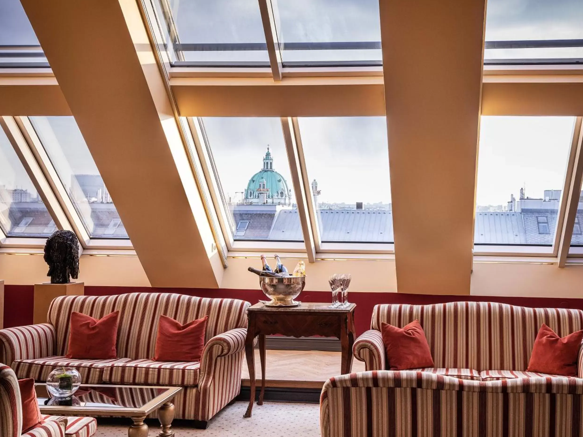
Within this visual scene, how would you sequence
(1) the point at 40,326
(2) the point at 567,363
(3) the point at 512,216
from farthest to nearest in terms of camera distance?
(3) the point at 512,216 → (1) the point at 40,326 → (2) the point at 567,363

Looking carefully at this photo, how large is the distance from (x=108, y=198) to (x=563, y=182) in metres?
4.78

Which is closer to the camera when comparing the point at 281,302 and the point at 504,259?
the point at 281,302

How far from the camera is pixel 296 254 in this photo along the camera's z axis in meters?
6.85

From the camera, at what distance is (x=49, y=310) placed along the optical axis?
16.5 ft

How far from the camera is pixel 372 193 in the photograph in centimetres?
627

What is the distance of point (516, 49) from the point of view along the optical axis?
4.69 m

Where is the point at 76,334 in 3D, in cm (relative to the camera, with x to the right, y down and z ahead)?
(-166, 90, 469)

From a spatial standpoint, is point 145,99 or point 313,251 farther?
point 313,251

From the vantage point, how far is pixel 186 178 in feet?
19.0

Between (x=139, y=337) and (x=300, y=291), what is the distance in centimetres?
133

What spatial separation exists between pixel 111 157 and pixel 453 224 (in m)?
3.23

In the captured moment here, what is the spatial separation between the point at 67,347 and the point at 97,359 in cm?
38

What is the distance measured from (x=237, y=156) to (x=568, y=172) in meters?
3.21

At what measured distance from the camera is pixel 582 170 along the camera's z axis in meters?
5.41

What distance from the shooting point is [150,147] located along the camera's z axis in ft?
17.6

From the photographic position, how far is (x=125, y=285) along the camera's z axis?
23.4 feet

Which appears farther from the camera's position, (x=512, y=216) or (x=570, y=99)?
(x=512, y=216)

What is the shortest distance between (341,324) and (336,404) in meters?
2.40

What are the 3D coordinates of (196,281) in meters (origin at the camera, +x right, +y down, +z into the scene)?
(-1.07, 0.71, 6.78)

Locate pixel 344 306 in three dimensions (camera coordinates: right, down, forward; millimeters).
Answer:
(395, 658, 4499)

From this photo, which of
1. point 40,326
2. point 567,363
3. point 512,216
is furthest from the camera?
point 512,216

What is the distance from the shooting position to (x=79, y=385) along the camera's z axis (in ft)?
11.7
